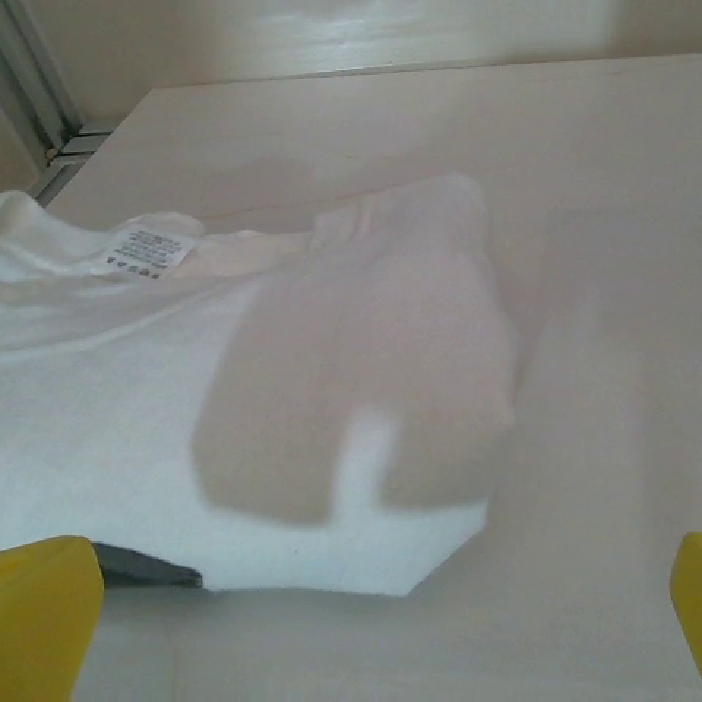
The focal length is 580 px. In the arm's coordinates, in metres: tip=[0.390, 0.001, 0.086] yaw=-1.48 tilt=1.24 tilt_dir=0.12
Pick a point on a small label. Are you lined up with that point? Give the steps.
Small label: pixel (149, 246)
Going straight down, the gripper lands at: (411, 694)
Gap right in the image ≈ -0.096 m
Gap up in the image ≈ 0.151 m
Image right, in the arm's axes = (cos(yaw), sin(yaw)) = (cos(-1.48), sin(-1.48)) = (0.091, -0.996)
Image up, in the arm's axes = (-sin(yaw), cos(yaw)) = (0.996, 0.091)
Move = gap right × image right + gap up × image up = -0.096 × (0.091, -0.996) + 0.151 × (0.996, 0.091) = (0.142, 0.109) m
New position = tip + move = (0.390, 0.001) + (0.142, 0.109) = (0.532, 0.110) m
Length of the move = √(0.142² + 0.109²) = 0.179 m
Lined up (within 0.02 m)? 0.179 ≥ 0.02, so no
